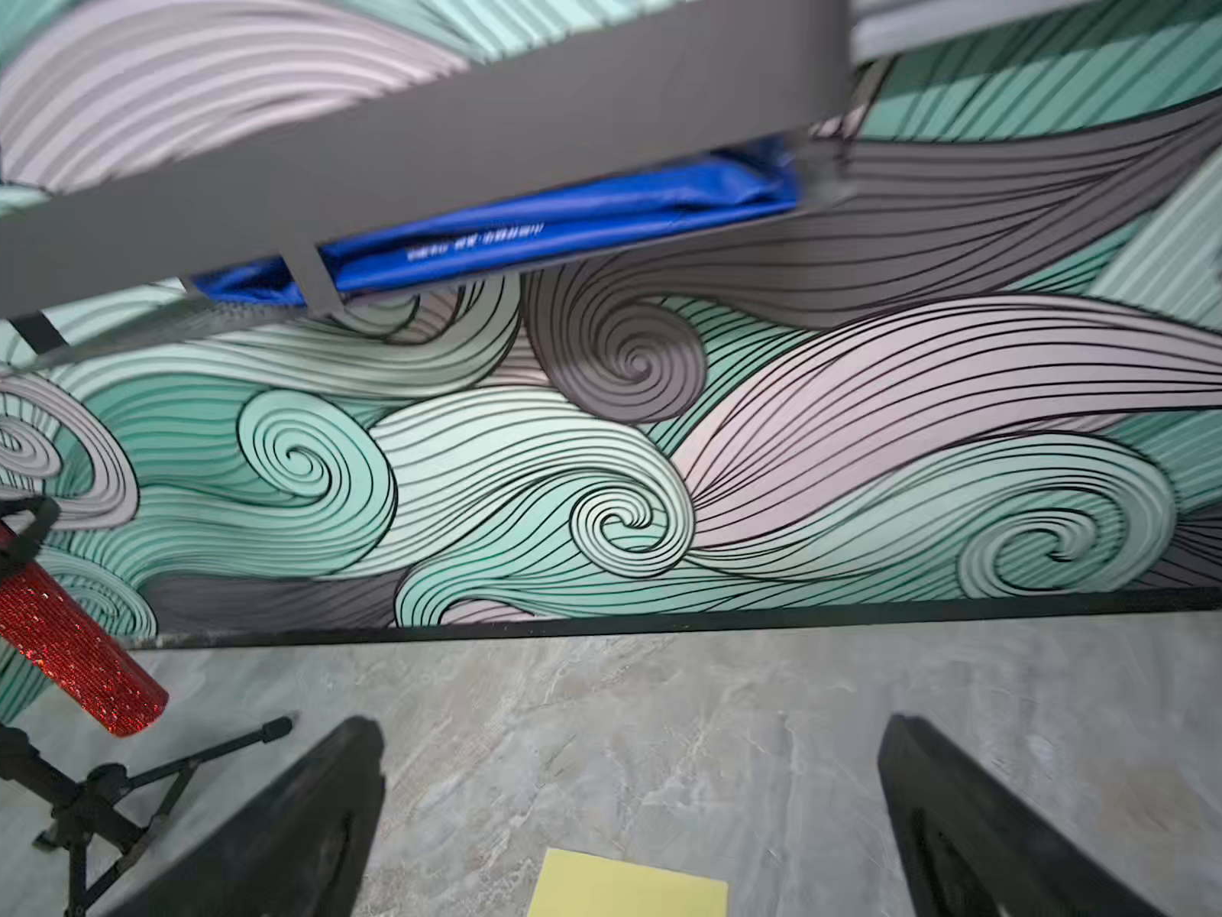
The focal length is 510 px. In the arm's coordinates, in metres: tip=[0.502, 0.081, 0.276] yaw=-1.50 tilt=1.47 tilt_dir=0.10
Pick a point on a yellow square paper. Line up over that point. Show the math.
Yellow square paper: pixel (584, 886)
Where the gripper would land: below the picture
Error right in the picture ~ -0.091 m
Error up in the picture ~ 0.081 m
Picture right, in the arm's axes = (cos(yaw), sin(yaw)) = (cos(-1.50), sin(-1.50)) = (0.071, -0.997)
Picture up, in the arm's axes = (-sin(yaw), cos(yaw)) = (0.997, 0.071)
Move = error right * picture right + error up * picture up = -0.091 * (0.071, -0.997) + 0.081 * (0.997, 0.071) = (0.074, 0.096) m
Target = tip + move = (0.502, 0.081) + (0.074, 0.096) = (0.576, 0.177) m
Length of the move = sqrt(0.074**2 + 0.096**2) = 0.121 m
Lined up before moving (within 0.02 m)? 0.121 >= 0.02, so no
